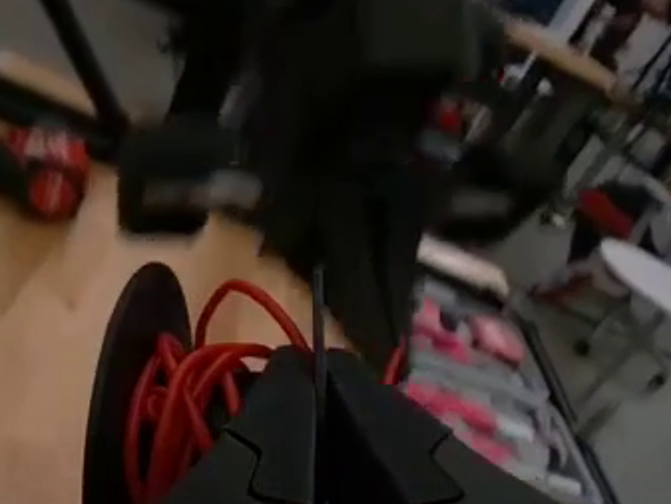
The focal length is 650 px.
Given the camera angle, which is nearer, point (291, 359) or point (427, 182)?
point (291, 359)

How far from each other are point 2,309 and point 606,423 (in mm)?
2492

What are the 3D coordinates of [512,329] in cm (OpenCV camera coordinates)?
(19.7, 8.9, 76.2)

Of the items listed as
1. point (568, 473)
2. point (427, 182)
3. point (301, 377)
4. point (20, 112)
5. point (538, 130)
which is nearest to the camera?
point (301, 377)

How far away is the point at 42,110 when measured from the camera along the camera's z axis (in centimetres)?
65.8

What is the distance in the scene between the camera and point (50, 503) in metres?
0.339

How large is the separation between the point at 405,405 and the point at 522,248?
11.874 ft

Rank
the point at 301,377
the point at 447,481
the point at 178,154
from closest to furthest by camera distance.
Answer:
1. the point at 447,481
2. the point at 301,377
3. the point at 178,154

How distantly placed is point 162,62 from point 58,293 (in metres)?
2.843

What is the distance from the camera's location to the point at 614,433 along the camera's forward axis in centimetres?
248.1

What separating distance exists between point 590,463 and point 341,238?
0.454 metres

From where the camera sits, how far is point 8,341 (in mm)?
415

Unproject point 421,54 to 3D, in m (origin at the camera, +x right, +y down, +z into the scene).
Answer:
(0.028, -0.068, 0.230)

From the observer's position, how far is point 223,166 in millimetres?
233

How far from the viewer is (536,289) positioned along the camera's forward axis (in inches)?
125.35

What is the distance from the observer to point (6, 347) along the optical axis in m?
0.409

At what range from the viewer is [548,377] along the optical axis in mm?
708

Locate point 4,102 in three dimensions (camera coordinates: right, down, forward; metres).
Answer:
(-0.345, -0.156, 0.640)

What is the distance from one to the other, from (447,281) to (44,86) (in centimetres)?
52.1

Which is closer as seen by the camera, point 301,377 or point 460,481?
point 460,481

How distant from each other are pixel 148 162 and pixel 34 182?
34.7cm

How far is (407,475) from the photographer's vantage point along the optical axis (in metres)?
0.066
